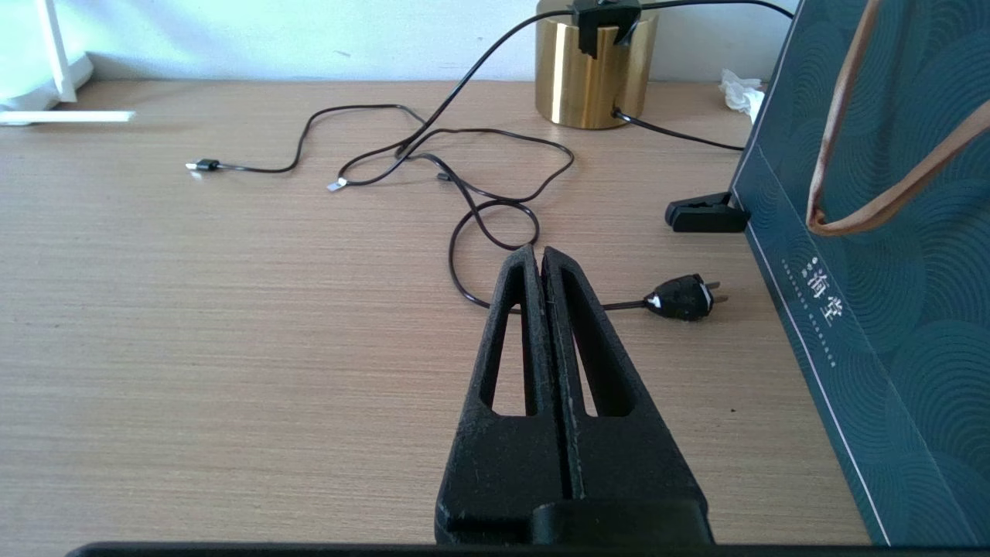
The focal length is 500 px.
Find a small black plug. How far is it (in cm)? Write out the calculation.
Location: (682, 300)
Endpoints: (674, 278), (695, 320)
Span in pixels = sqrt((695 - 674)^2 + (320 - 278)^2) = 47 px
Actual span: about 3.1 cm
Depth = focal length * actual span / span in pixels = 500 * 3.1 / 47 = 33.0 cm
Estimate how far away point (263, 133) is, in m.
0.527
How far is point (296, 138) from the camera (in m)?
0.519
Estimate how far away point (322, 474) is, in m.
0.278
